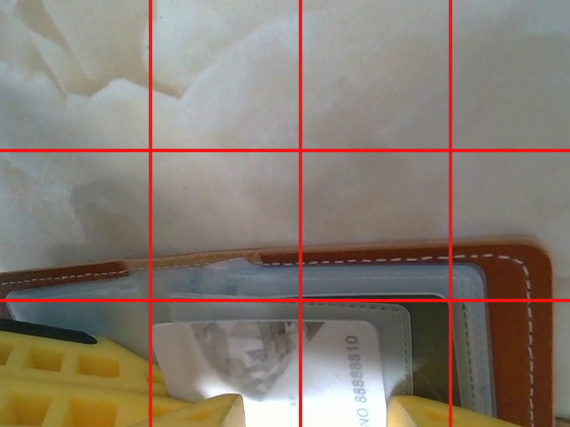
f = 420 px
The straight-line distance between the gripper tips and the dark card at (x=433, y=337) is 3 centimeters.
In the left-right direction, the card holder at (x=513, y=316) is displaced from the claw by 4 centimeters right.
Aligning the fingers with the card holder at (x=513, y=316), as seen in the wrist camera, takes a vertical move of 3 centimeters up.
